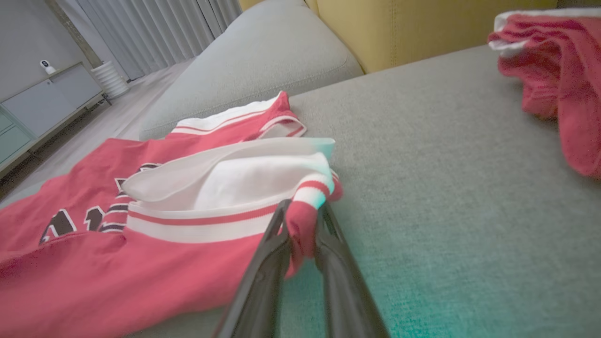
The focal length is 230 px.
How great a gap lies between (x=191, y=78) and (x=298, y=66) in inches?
12.48

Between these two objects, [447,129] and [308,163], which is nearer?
[308,163]

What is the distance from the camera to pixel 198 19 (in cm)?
290.3

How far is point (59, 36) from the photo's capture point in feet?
7.76

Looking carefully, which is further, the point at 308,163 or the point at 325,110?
the point at 325,110

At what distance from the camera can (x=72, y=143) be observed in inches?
75.36

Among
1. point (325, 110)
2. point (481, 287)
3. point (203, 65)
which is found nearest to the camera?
point (481, 287)

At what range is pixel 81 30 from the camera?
8.609ft

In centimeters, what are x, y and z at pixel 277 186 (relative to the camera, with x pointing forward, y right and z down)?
(11.7, -1.2, -0.1)

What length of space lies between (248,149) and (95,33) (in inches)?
167.95

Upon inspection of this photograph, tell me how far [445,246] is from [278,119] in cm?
16.0

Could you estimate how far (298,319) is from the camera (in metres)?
0.11

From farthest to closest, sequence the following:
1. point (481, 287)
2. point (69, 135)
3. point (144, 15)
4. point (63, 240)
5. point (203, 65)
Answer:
point (144, 15)
point (69, 135)
point (203, 65)
point (63, 240)
point (481, 287)

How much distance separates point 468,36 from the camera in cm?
37.2

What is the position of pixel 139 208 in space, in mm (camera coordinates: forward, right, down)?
(146, -103, 13)

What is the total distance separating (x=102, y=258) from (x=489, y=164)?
24.5 centimetres

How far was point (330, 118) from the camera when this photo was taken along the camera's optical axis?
0.23m

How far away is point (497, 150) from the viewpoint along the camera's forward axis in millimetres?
144

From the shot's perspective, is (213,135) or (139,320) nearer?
(139,320)

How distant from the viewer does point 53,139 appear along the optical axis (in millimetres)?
1977

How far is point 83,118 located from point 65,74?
0.48m

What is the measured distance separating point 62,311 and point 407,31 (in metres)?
0.52

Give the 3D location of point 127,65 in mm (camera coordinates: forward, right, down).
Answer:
(3208, -2468, -1751)
